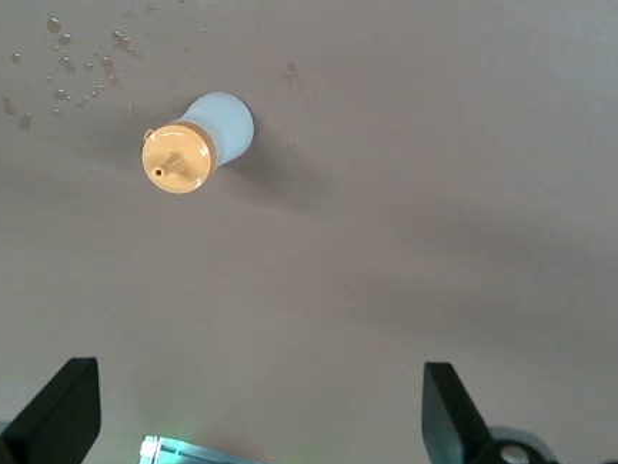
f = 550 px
Question: relative position of the bottle at 196,144 wrt fingertips in gripper coords
Tell me briefly.
Answer: It's 6.5 cm left, 5.1 cm up and 25.3 cm forward.

